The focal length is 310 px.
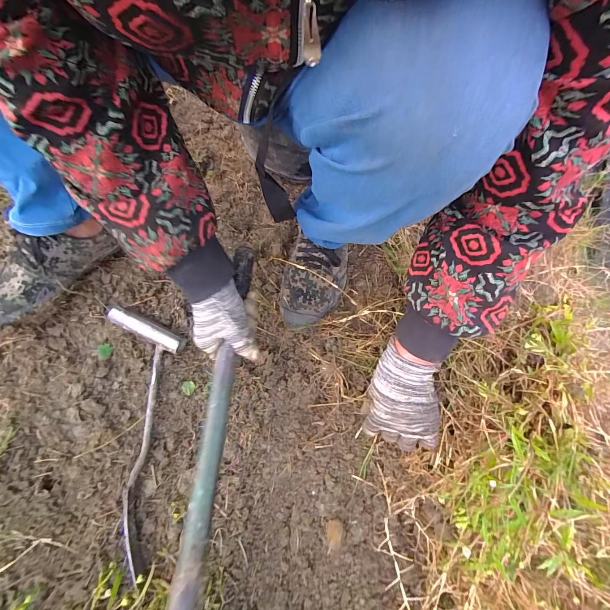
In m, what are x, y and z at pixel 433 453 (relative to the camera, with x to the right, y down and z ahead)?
(0.162, 0.182, 0.391)

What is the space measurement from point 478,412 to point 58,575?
1.759 feet

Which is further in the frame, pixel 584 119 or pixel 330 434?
pixel 330 434

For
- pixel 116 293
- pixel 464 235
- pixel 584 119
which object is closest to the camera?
pixel 584 119

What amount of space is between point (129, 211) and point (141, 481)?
0.350 metres

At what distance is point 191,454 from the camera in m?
0.443

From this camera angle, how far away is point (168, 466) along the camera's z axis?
43.4cm

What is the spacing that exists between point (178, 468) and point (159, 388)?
0.355 feet

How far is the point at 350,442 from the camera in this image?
0.431 metres

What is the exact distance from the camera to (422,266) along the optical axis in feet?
1.107

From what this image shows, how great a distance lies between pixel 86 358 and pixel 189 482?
0.767 ft

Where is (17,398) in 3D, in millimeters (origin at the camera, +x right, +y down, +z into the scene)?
(-390, 125, 447)

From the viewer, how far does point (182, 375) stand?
18.42 inches

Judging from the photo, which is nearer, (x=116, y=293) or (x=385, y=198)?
(x=385, y=198)

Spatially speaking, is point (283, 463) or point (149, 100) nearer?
point (149, 100)

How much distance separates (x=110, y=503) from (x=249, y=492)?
17.4 cm

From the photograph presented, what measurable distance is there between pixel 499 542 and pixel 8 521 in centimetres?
56.9

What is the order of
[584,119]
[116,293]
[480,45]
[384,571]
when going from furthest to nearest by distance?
[116,293]
[384,571]
[584,119]
[480,45]

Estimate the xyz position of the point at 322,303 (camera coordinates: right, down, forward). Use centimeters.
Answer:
(2.8, -0.5, 48.0)

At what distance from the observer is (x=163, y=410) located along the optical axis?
0.458 metres

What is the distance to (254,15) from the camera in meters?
0.164

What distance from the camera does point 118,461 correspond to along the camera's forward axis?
438 mm

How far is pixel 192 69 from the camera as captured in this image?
0.946 ft
